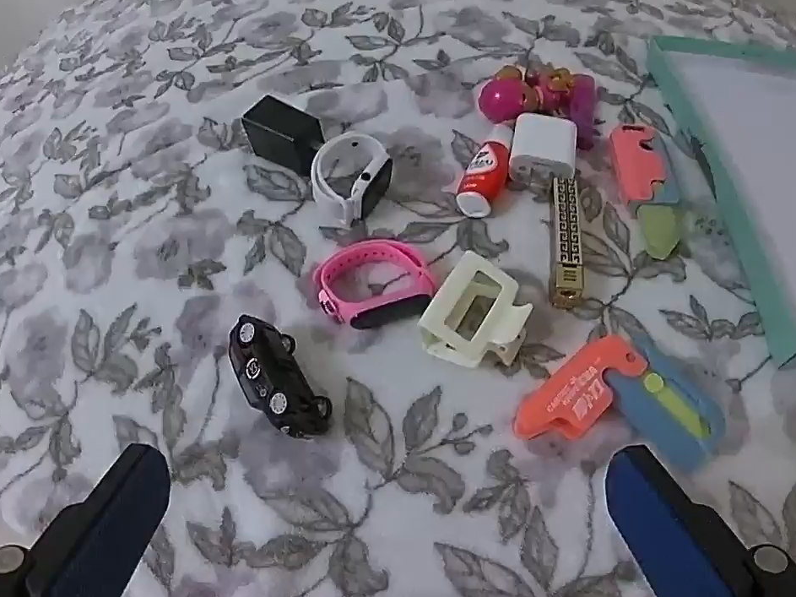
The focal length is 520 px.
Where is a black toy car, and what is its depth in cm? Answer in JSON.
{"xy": [271, 382], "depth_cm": 23.9}
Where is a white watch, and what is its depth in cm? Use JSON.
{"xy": [375, 176], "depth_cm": 30.2}
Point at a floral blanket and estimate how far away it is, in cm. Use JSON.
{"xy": [41, 309], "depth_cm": 32.3}
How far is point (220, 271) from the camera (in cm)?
31.5
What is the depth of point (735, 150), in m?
0.341
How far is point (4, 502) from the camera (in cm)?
25.0
